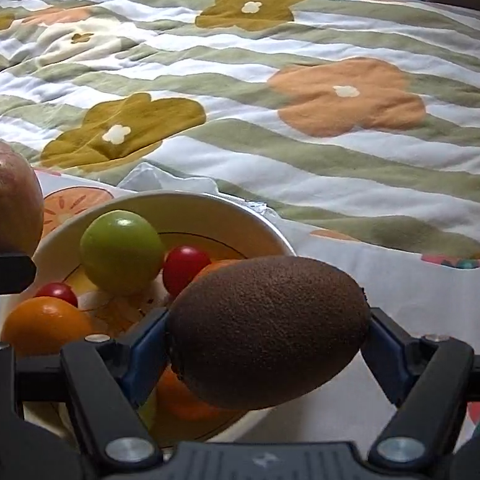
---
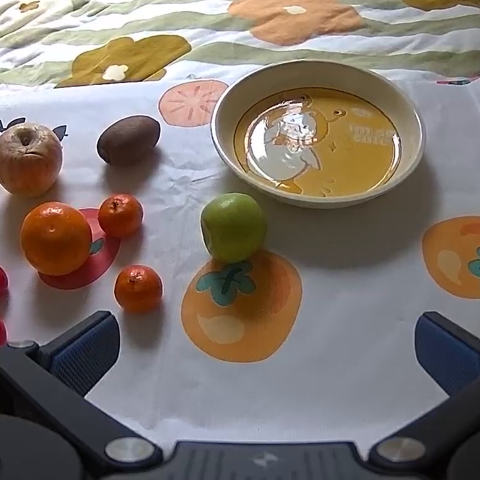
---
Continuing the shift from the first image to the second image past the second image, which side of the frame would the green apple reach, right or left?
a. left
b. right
b. right

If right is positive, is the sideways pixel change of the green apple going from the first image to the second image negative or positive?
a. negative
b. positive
b. positive

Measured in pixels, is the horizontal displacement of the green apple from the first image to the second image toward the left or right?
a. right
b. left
a. right

